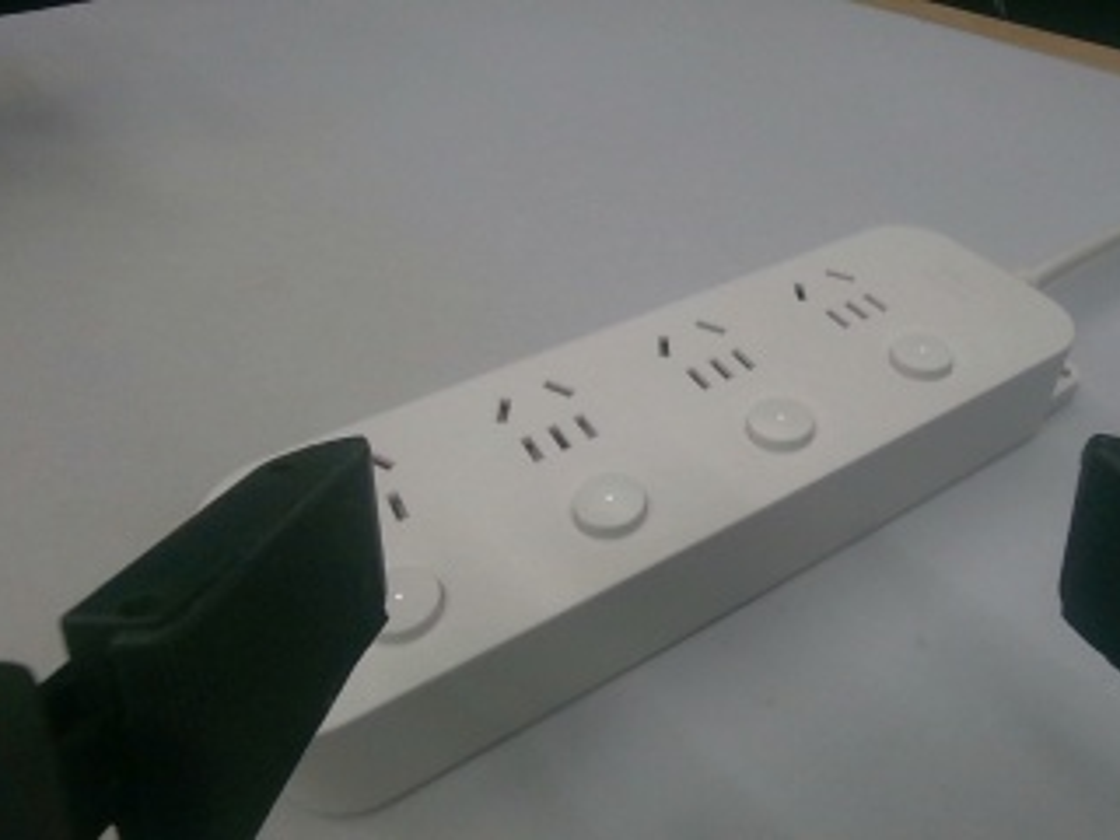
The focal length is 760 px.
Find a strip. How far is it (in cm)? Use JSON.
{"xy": [687, 460], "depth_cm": 15.8}
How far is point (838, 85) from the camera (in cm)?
37.9
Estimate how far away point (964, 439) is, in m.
0.179
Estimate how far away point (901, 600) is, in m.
0.168
